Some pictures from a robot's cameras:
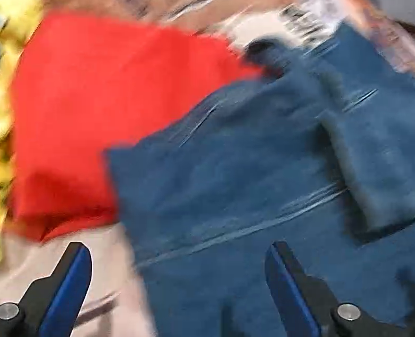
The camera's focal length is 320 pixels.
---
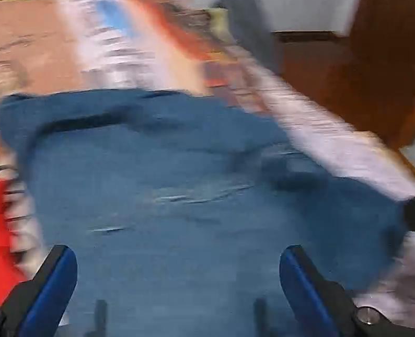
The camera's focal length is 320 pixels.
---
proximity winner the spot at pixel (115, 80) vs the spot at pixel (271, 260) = the spot at pixel (271, 260)
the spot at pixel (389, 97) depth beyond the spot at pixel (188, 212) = 151.9 centimeters
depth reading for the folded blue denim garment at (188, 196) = 23.0 centimeters
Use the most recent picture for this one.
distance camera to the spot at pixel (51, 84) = 39.3 centimeters
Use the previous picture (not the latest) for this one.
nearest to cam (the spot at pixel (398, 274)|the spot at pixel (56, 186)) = the spot at pixel (398, 274)
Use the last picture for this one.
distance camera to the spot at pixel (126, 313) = 16.2 centimeters
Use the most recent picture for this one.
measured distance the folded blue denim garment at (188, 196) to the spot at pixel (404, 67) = 193.3 centimeters
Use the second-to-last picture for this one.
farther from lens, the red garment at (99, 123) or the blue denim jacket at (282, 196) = the red garment
